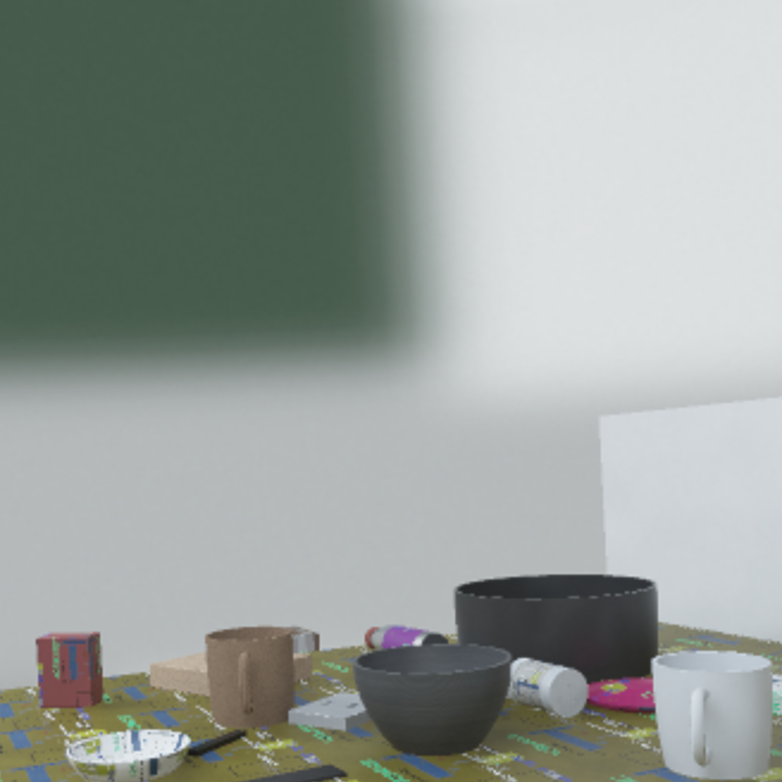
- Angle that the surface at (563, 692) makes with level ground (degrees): 89°
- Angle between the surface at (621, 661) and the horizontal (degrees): 85°
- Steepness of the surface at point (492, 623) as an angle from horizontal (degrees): 89°
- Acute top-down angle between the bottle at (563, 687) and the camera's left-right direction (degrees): 61°
